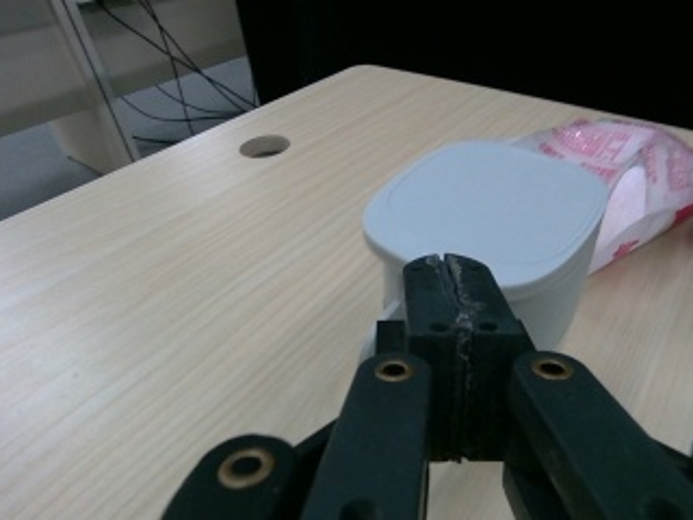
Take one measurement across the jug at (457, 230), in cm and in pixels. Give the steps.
Physical size: about 8.1 cm
Endpoints: (365, 213), (592, 257)
Size in the image = sqrt((592 - 365)^2 + (257 - 213)^2) = 231 px
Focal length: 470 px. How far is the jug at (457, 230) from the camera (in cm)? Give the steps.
Distance = focal length * physical size / size in the image = 470 * 8.1 / 231 = 16.5 cm
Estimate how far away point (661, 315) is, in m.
0.277
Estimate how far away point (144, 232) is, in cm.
35.8
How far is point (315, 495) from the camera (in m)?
0.050
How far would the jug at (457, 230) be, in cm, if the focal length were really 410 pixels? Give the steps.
Distance = focal length * physical size / size in the image = 410 * 8.1 / 231 = 14.4 cm
